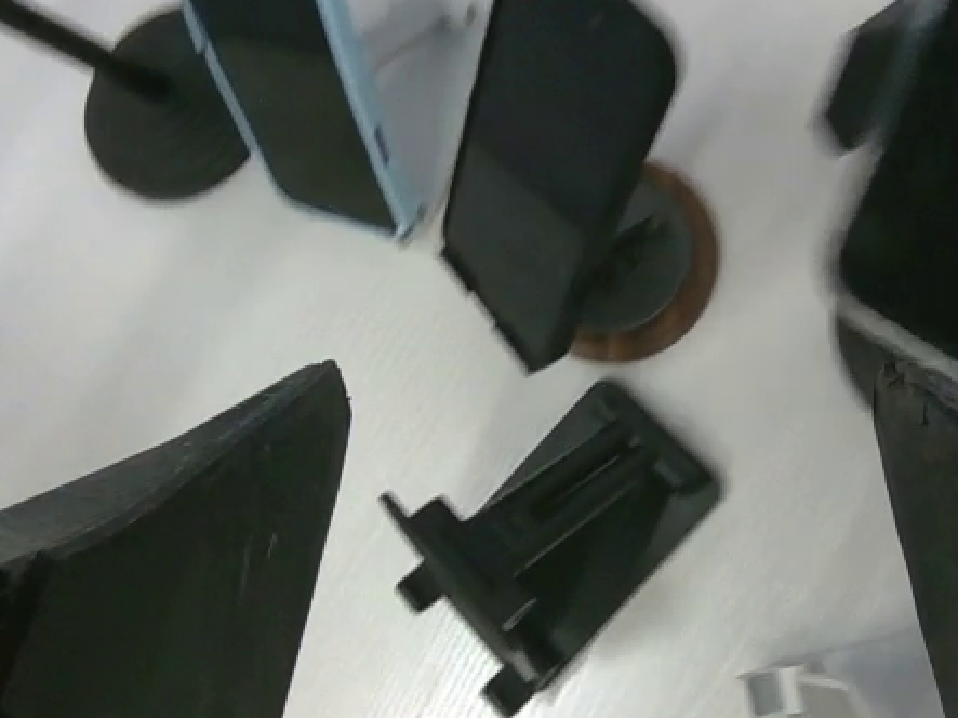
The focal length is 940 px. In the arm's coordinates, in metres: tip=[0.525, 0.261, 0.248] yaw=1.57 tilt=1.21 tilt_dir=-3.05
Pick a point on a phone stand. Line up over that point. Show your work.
Phone stand: pixel (593, 500)
Going straight down, the gripper lands at: (758, 496)
Offset right in the image: about -0.054 m
Offset up in the image: about -0.004 m
Image right, in the arm's axes = (cos(yaw), sin(yaw)) = (cos(1.57), sin(1.57)) = (0.001, 1.000)
Image up, in the arm's axes = (-sin(yaw), cos(yaw)) = (-1.000, 0.001)
Move = offset right * image right + offset up * image up = -0.054 * (0.001, 1.000) + (-0.004) * (-1.000, 0.001) = (0.004, -0.054) m
Goal = tip + move = (0.525, 0.261) + (0.004, -0.054) = (0.529, 0.207) m
Length of the move = sqrt(0.004^2 + (-0.054)^2) = 0.054 m
Lined up before moving (within 0.02 m)? 0.054 >= 0.02, so no
